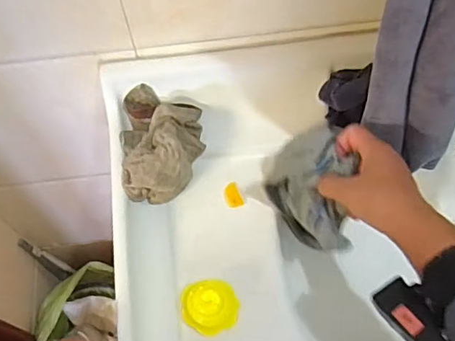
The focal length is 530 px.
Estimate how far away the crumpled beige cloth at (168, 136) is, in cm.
64.2
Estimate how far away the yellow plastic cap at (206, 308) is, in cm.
59.3
